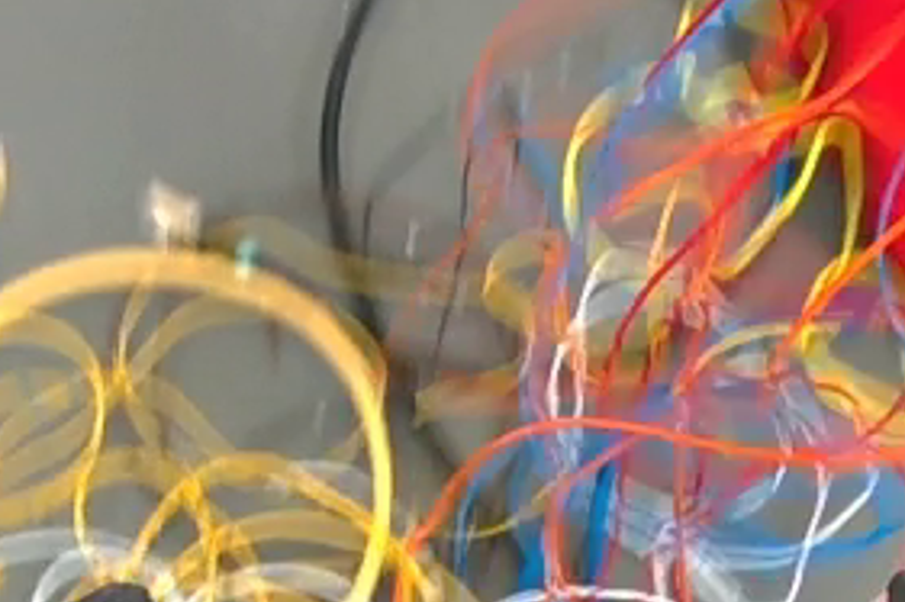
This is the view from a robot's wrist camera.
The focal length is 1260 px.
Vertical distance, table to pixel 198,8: 0 cm
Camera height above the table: 39 cm
